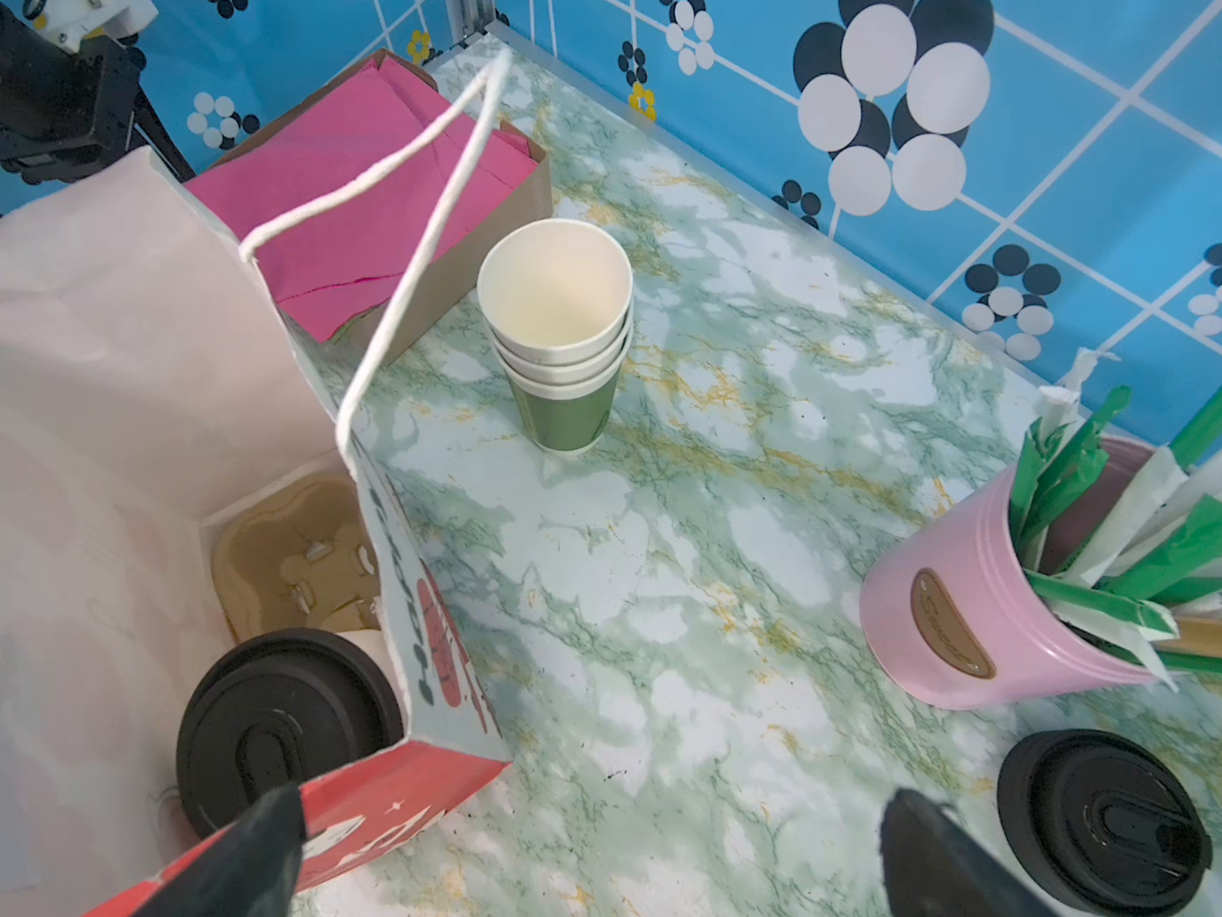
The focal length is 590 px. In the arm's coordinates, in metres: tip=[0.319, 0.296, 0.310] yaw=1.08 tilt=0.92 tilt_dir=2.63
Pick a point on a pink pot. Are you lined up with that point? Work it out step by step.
Pink pot: at (981, 612)
Going straight down, the gripper lands at: (559, 809)
Gap right in the picture ≈ 0.198 m
Gap up in the picture ≈ 0.081 m
Picture right, in the arm's axes = (cos(yaw), sin(yaw)) = (cos(1.08), sin(1.08)) = (0.471, 0.882)
Picture up, in the arm's axes = (-sin(yaw), cos(yaw)) = (-0.882, 0.471)
Move = gap right × picture right + gap up × picture up = 0.198 × (0.471, 0.882) + 0.081 × (-0.882, 0.471) = (0.022, 0.213) m
Target = tip + move = (0.319, 0.296) + (0.022, 0.213) = (0.341, 0.509) m
Length of the move = √(0.022² + 0.213²) = 0.214 m
Lined up (within 0.02 m)? 0.214 ≥ 0.02, so no
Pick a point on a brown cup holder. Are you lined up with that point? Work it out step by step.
Brown cup holder: at (296, 556)
Going straight down, the gripper lands at: (559, 809)
Gap right in the picture ≈ -0.185 m
Gap up in the picture ≈ 0.143 m
Picture right, in the arm's axes = (cos(yaw), sin(yaw)) = (cos(1.08), sin(1.08)) = (0.471, 0.882)
Picture up, in the arm's axes = (-sin(yaw), cos(yaw)) = (-0.882, 0.471)
Move = gap right × picture right + gap up × picture up = -0.185 × (0.471, 0.882) + 0.143 × (-0.882, 0.471) = (-0.213, -0.096) m
Target = tip + move = (0.319, 0.296) + (-0.213, -0.096) = (0.106, 0.200) m
Length of the move = √((-0.213)² + (-0.096)²) = 0.234 m
Lined up (within 0.02 m)? 0.234 ≥ 0.02, so no
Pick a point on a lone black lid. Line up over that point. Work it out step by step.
Lone black lid: at (1102, 824)
Going straight down, the gripper lands at: (559, 809)
Gap right in the picture ≈ 0.292 m
Gap up in the picture ≈ -0.005 m
Picture right, in the arm's axes = (cos(yaw), sin(yaw)) = (cos(1.08), sin(1.08)) = (0.471, 0.882)
Picture up, in the arm's axes = (-sin(yaw), cos(yaw)) = (-0.882, 0.471)
Move = gap right × picture right + gap up × picture up = 0.292 × (0.471, 0.882) + (-0.005) × (-0.882, 0.471) = (0.142, 0.255) m
Target = tip + move = (0.319, 0.296) + (0.142, 0.255) = (0.461, 0.551) m
Length of the move = √(0.142² + 0.255²) = 0.292 m
Already lined up (within 0.02 m)? 0.292 ≥ 0.02, so no
